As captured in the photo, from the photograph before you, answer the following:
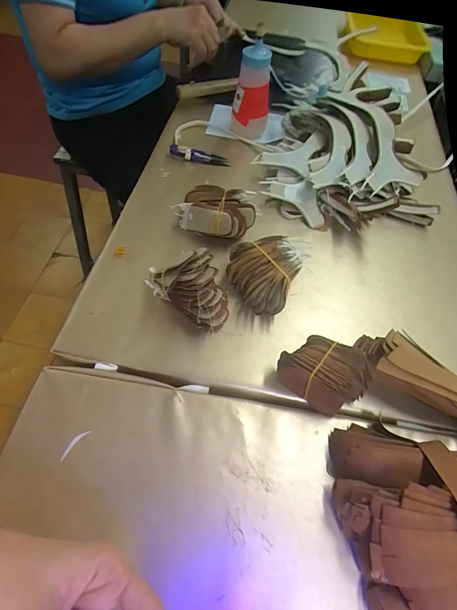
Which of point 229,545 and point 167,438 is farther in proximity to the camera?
point 167,438

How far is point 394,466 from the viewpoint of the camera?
10.64 inches

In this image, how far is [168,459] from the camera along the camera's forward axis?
300 mm

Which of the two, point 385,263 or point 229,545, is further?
point 385,263

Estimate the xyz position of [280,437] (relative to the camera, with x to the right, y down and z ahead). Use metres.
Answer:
(0.051, 0.128, 0.315)

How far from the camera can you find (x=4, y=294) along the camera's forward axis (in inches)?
42.19

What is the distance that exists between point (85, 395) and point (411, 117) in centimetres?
72.0

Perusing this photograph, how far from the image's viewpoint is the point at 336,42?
0.684m

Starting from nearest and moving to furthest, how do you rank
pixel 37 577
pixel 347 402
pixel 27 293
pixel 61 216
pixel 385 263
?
pixel 37 577 → pixel 347 402 → pixel 385 263 → pixel 27 293 → pixel 61 216

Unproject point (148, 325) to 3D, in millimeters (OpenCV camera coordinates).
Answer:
(-92, 24, 372)

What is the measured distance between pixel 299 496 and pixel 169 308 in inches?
9.19

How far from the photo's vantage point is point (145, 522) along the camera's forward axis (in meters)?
0.274

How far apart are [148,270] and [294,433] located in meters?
0.253

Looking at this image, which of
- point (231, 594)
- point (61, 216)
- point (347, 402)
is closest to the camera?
point (231, 594)

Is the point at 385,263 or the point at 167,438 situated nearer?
the point at 167,438

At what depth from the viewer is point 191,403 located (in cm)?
32.7

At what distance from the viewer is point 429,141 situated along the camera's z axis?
0.635 metres

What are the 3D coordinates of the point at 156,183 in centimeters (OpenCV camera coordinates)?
(-11.0, -18.6, 49.7)

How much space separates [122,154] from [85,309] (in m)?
0.519

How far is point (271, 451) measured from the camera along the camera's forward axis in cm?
30.8

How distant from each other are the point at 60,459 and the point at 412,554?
0.291 meters

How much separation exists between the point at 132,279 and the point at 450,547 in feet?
1.259

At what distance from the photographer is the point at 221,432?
31.6 cm
